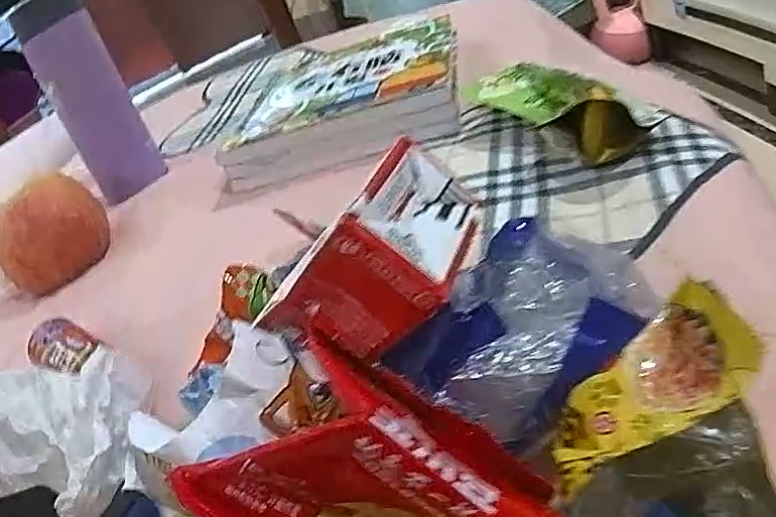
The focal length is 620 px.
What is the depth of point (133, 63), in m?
3.333
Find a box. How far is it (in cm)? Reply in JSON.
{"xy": [383, 264], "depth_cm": 14.7}
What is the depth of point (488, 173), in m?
0.306
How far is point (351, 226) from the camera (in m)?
0.145
